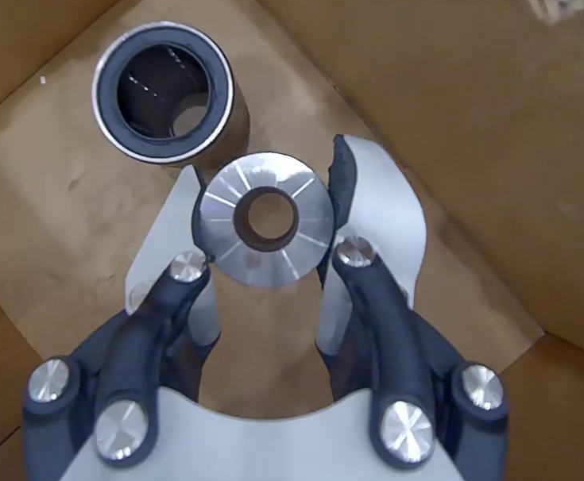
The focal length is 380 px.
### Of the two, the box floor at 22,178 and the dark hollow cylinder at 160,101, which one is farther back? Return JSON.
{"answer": "box floor"}

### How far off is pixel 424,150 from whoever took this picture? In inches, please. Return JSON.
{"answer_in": 6.3}

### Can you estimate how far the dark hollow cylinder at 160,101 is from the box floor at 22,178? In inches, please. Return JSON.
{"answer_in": 3.9}

